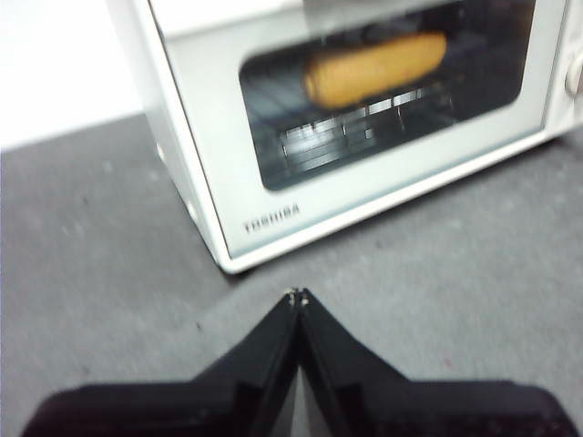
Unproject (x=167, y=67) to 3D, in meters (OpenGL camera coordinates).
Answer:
(-0.064, 0.074, -0.202)

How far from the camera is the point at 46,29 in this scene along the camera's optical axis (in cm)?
58.8

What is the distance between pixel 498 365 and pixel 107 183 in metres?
0.437

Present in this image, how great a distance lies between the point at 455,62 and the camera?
0.923 ft

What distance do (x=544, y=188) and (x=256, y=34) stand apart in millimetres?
275

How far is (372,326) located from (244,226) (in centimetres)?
10.3

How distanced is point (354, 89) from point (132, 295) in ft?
0.725

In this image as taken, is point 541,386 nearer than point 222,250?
Yes

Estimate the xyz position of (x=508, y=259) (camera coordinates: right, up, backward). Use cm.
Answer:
(14.6, -2.8, -28.9)

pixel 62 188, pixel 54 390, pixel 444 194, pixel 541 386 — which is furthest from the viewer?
pixel 62 188

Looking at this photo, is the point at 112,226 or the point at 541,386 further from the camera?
the point at 112,226

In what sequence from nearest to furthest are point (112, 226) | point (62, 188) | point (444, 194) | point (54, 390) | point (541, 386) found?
point (541, 386)
point (54, 390)
point (444, 194)
point (112, 226)
point (62, 188)

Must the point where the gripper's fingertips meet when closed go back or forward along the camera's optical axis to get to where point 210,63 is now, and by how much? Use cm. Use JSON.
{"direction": "forward", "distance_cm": 8.7}

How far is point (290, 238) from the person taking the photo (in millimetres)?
290

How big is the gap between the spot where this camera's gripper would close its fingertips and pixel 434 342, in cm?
14.9

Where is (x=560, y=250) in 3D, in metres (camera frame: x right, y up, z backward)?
(0.182, -0.022, -0.288)

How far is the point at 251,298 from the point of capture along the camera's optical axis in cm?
29.5

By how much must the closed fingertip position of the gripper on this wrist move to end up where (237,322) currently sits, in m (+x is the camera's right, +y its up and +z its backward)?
(-0.042, -0.040, -0.155)

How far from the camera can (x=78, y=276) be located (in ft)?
1.136

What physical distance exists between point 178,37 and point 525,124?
0.941 feet

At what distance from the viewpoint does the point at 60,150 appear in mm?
594

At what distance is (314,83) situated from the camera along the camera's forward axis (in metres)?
0.241

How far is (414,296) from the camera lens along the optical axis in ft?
0.899

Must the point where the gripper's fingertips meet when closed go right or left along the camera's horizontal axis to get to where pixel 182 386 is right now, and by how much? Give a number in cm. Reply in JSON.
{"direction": "left", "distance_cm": 1.7}

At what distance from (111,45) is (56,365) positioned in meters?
0.526

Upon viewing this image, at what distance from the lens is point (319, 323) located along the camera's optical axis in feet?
0.341
